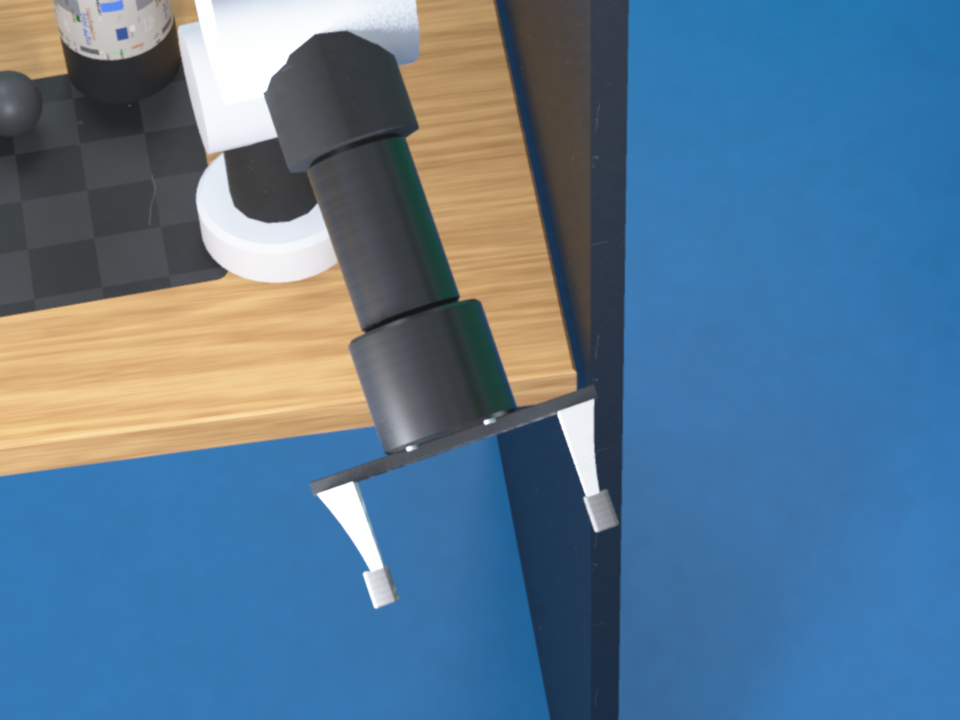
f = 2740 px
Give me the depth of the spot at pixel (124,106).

1.80 meters.

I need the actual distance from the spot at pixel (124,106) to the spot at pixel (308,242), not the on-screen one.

0.20 meters.

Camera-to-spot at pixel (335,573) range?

2.41 meters.

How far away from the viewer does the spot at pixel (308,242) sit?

1.67 meters.

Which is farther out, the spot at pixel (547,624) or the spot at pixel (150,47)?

The spot at pixel (547,624).

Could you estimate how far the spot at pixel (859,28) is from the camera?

2.83 meters.

